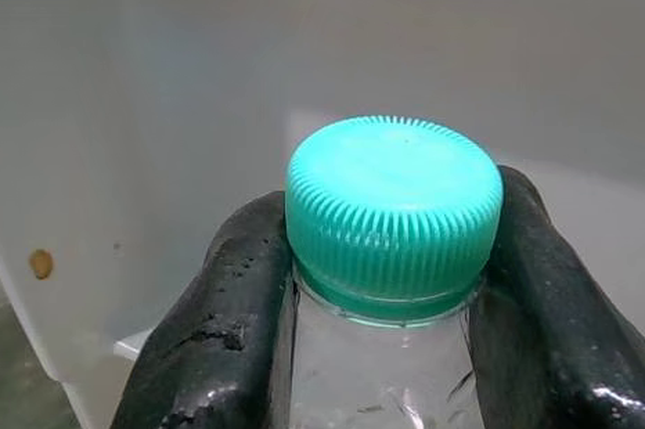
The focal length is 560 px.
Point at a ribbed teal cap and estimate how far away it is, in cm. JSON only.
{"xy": [395, 198], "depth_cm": 6.9}
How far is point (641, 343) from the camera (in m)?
0.06
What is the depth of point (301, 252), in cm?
7.4
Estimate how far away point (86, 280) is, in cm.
24.1
